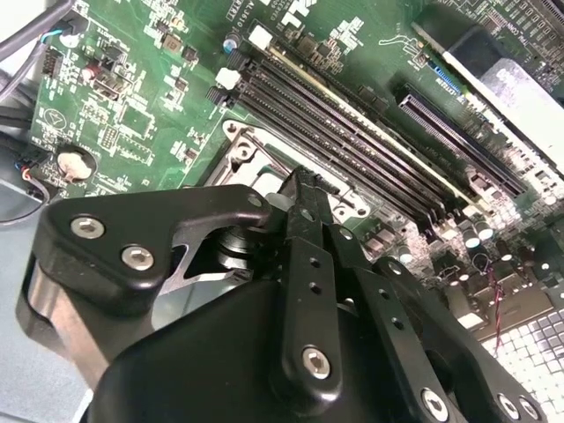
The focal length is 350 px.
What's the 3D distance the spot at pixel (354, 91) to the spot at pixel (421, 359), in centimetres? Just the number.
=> 13.2
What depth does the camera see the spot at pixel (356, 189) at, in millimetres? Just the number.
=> 208
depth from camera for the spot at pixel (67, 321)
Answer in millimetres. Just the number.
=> 68
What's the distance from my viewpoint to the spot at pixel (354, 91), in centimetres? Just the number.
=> 17.1
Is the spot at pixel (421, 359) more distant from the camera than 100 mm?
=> nope
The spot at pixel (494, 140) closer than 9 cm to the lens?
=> nope
